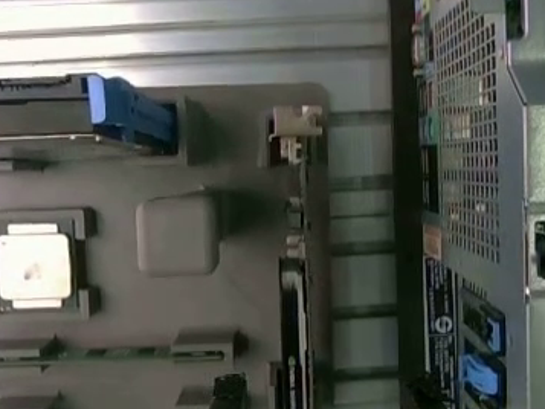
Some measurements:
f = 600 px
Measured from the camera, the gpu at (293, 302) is 29.1 cm away.
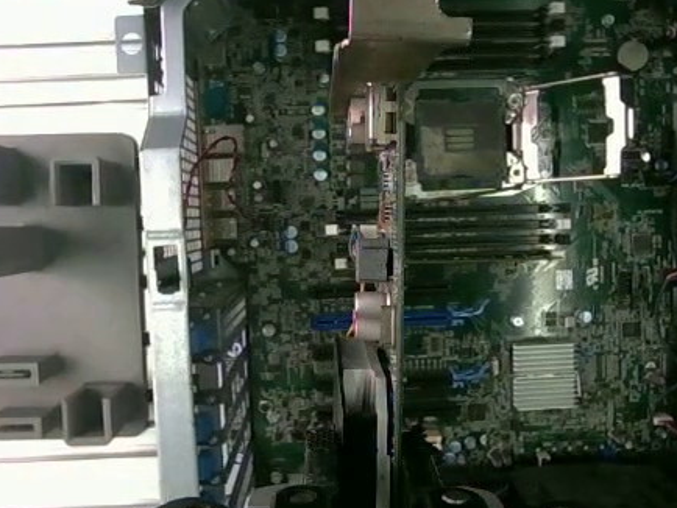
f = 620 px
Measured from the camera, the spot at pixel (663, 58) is 40.2 cm away.
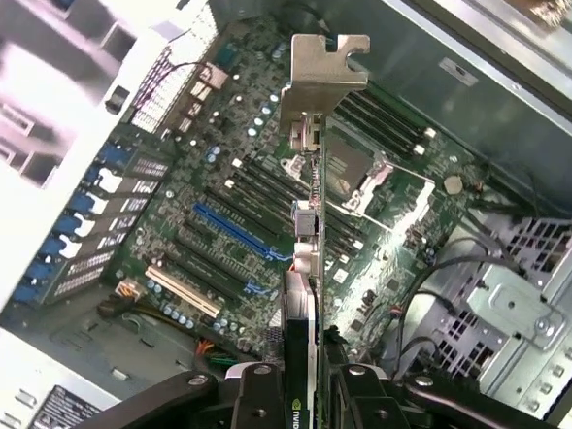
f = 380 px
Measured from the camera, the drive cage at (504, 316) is 33.1 cm away.
